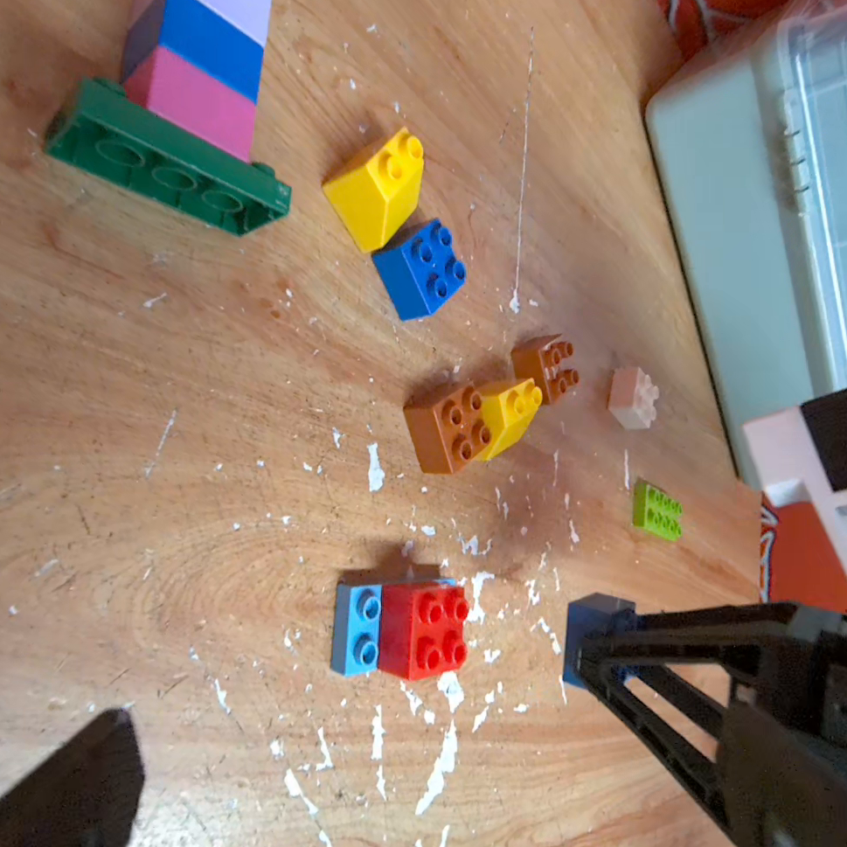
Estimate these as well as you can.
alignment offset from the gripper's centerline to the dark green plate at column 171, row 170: 76 millimeters left; 67 millimeters up.
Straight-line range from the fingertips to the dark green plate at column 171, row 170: 161 millimeters.
